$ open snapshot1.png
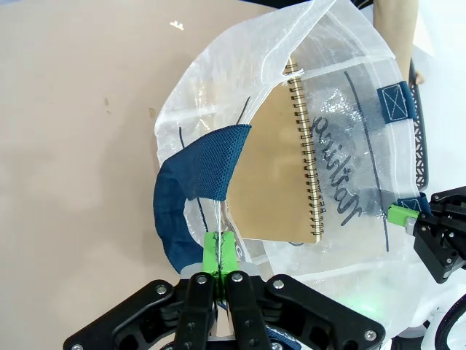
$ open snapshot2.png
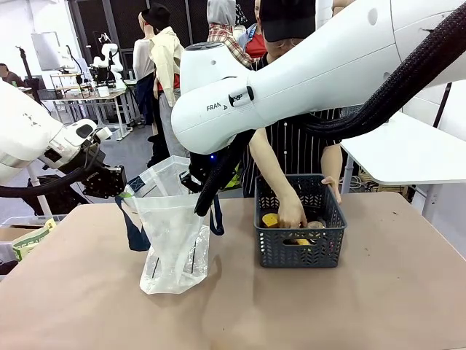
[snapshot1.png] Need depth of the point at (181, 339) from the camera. ~7.2 cm
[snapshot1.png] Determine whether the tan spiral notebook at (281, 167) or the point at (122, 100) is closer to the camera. the tan spiral notebook at (281, 167)
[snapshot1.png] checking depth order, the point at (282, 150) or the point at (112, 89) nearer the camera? the point at (282, 150)
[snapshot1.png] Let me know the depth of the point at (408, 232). ~19.1 cm
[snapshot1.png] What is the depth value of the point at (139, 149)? ~30.7 cm
